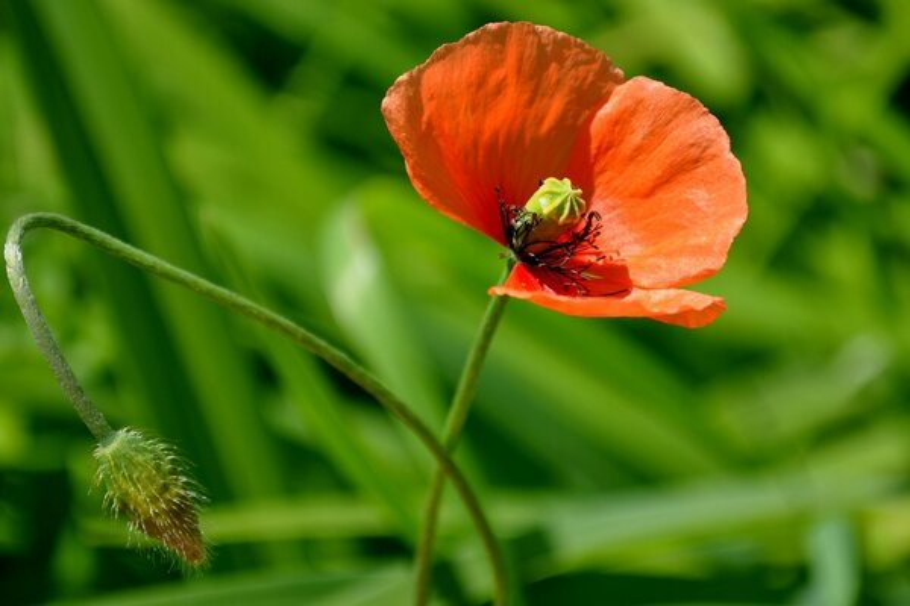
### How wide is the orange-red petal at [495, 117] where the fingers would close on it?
0.031 metres.

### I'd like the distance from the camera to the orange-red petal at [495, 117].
0.324 metres.

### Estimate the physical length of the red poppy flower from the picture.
0.050 metres.

